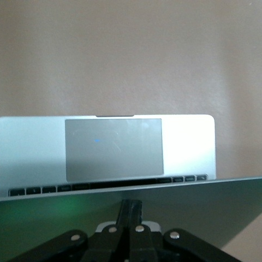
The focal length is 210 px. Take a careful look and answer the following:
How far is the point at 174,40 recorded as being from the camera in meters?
0.33

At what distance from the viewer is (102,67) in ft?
1.01

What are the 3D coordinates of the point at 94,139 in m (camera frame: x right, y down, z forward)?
(-0.050, 0.013, 0.297)

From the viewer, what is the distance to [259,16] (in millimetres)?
349

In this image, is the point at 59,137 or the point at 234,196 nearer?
the point at 234,196

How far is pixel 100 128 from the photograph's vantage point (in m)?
0.30

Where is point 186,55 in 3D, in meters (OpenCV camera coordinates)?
(0.087, -0.118, 0.327)

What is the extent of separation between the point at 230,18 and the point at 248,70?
92 millimetres

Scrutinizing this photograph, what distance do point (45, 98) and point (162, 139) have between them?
0.568 feet

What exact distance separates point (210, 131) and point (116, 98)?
0.15 m

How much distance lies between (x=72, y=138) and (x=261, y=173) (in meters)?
0.31

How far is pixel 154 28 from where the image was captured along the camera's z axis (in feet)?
1.05

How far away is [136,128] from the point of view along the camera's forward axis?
30.6 cm

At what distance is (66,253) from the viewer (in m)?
0.10

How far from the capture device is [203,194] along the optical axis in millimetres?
172

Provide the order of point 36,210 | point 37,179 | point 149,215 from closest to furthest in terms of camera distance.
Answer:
point 36,210 → point 149,215 → point 37,179

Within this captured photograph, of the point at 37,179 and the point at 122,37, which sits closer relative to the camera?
the point at 37,179
